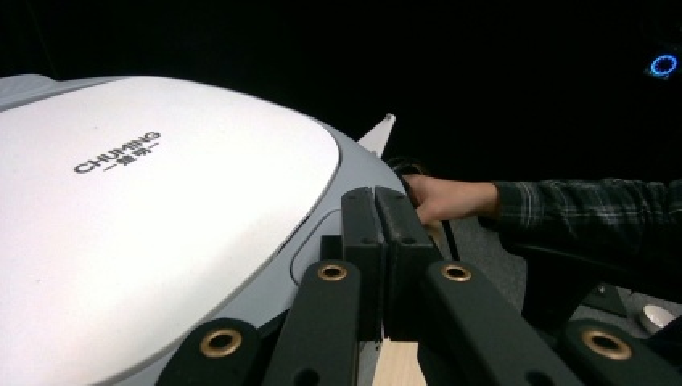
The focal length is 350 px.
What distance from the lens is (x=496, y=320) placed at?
59 millimetres

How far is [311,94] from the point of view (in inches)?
57.87

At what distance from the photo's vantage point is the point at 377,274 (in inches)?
3.24

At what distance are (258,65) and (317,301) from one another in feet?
4.82

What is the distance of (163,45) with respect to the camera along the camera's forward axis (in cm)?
133.5

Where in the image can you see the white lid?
(145, 209)

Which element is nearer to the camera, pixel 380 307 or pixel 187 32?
pixel 380 307

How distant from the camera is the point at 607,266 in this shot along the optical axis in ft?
1.49

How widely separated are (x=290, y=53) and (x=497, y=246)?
47.41 inches

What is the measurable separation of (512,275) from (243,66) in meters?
1.37

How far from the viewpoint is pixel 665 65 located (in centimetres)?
140.2

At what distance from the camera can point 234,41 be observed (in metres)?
1.34

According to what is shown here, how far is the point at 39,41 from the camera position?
4.291 ft

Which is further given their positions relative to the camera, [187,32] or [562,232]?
[187,32]

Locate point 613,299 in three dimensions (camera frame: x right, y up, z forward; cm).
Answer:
(123.1, -48.2, 156.4)

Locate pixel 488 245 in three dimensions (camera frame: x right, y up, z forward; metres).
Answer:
(0.650, -0.230, 1.541)

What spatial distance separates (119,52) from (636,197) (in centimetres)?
162.7

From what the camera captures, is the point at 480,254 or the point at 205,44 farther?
the point at 480,254
